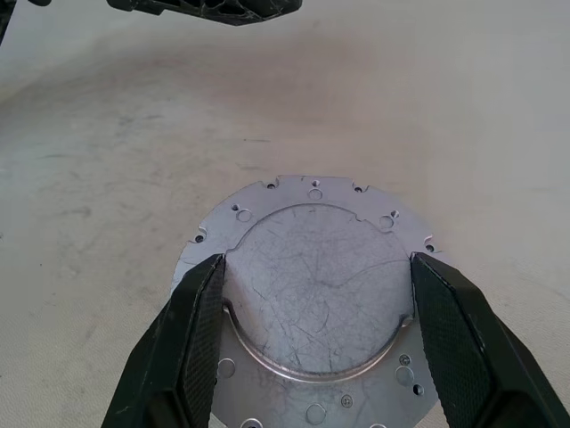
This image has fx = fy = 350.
At what distance from the camera does the round light-grey lid at [316, 294] appear, in centimeters? Tell me briefly.
Answer:
I'd say 10 cm.
Out of the spot at pixel [346, 209] and the spot at pixel [213, 145], which is closer in? Tell me briefly.
Answer:
The spot at pixel [346, 209] is the nearer one.
Okay, the spot at pixel [166, 167] versus the spot at pixel [360, 236]: which one's closer to the camera? Tell me briefly.
Answer:
The closer one is the spot at pixel [360, 236].
how far away is the spot at pixel [16, 193] from the camera in this shot
Report lengths in centimeters. Tell me briefly.
Answer:
That's 20 cm.
How much distance separates the camera from the spot at pixel [367, 318], in centimeters? Tell me briefly.
Answer:
The camera is 10 cm from the spot at pixel [367, 318].
Quick one: depth of the spot at pixel [221, 330], in centimeters? Tell me briefly.
Answer:
9 cm or so.
